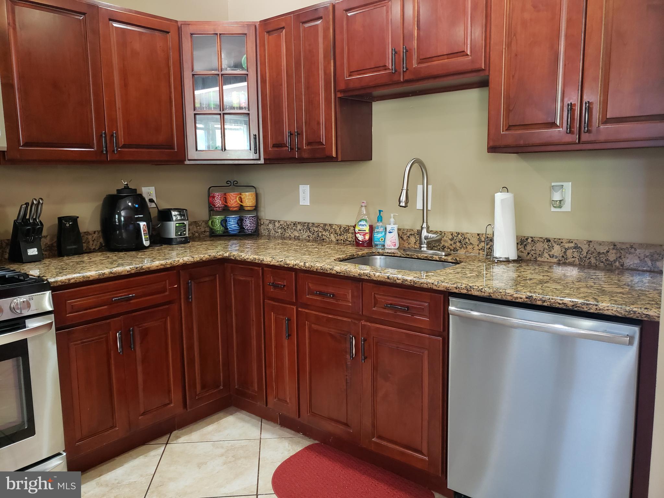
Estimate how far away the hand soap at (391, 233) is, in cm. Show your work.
Edge pixels: (392, 213), (392, 249)
True span ≈ 18.8 cm
Apparent span = 249 - 213 = 36 px
Focal length ≈ 500 px
Depth = focal length × true span / apparent span = 500 × 18.8 / 36 = 261.1 cm
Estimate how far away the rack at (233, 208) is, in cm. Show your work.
Edge pixels: (233, 180), (233, 235)
True span ≈ 35.5 cm
Apparent span = 235 - 180 = 55 px
Depth = focal length × true span / apparent span = 500 × 35.5 / 55 = 322.7 cm
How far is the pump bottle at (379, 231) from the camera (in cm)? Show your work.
Edge pixels: (380, 209), (378, 248)
True span ≈ 20.9 cm
Apparent span = √((380 - 378)² + (248 - 209)²) = 39 px
Depth = focal length × true span / apparent span = 500 × 20.9 / 39 = 267.9 cm
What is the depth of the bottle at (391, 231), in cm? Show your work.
Edge pixels: (392, 213), (392, 249)
True span ≈ 18.9 cm
Apparent span = 249 - 213 = 36 px
Depth = focal length × true span / apparent span = 500 × 18.9 / 36 = 262.5 cm
